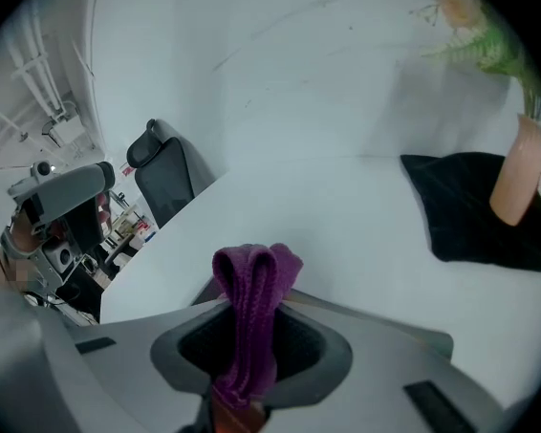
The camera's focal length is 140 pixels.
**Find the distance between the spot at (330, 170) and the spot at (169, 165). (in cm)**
Roughly 68.4cm

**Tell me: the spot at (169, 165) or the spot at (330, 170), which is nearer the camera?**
The spot at (330, 170)

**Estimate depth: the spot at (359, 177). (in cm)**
Roughly 23.2cm

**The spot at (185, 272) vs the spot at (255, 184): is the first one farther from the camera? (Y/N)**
N

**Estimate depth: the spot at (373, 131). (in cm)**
Roughly 23.7cm

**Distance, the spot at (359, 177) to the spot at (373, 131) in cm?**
Roughly 11.1cm

